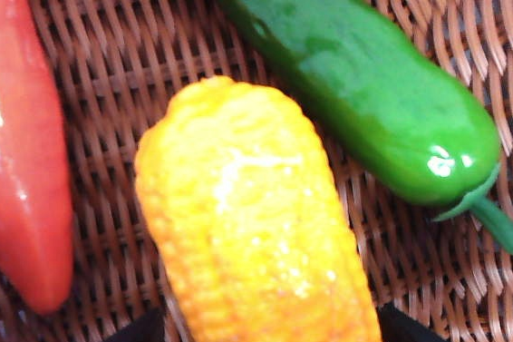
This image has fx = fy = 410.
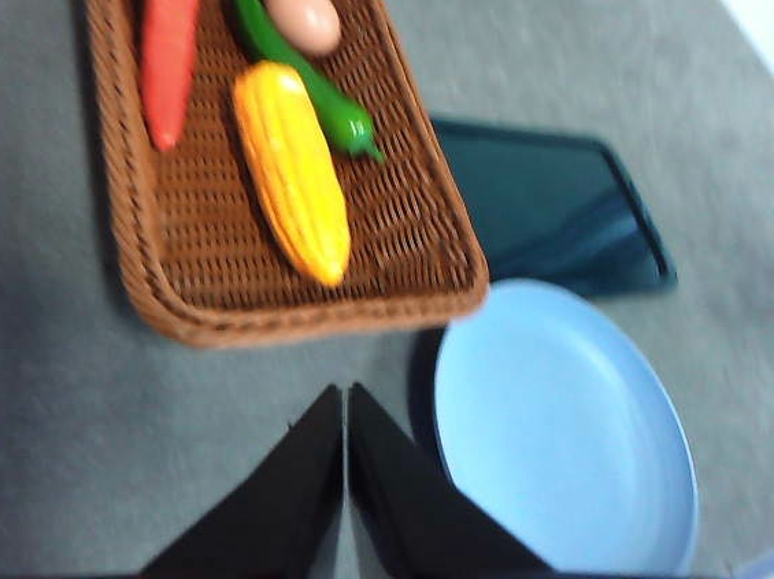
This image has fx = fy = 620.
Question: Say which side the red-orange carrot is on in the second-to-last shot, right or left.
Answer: Left

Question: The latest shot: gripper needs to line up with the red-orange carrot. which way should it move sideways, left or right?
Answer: Left

